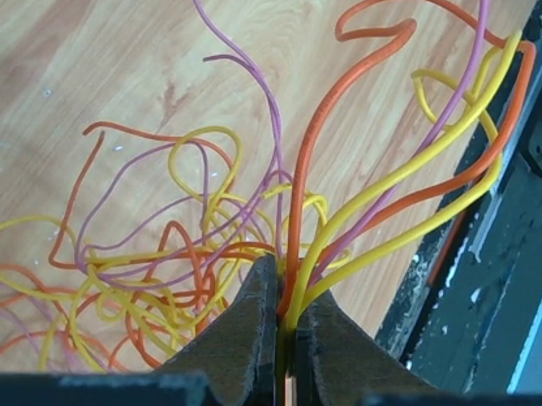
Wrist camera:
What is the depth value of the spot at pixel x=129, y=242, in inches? Approximately 11.0 inches.
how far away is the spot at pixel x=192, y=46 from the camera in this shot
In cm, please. Approximately 29.9 centimetres.
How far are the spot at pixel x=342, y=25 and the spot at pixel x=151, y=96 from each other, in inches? Approximately 5.3 inches.
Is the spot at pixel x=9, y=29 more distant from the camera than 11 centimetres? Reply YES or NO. YES.
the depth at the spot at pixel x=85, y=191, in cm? Approximately 26.8 centimetres.
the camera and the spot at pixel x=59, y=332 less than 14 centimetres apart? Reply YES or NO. NO.
